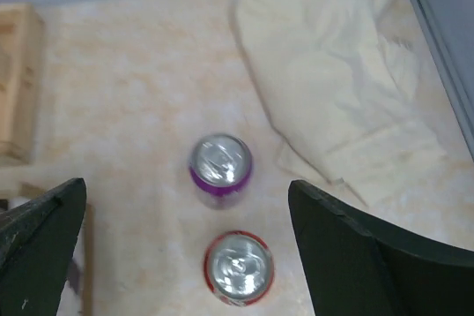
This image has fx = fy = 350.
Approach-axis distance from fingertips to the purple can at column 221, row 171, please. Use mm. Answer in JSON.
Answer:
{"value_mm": 109}
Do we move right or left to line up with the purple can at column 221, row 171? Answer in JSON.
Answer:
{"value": "right"}
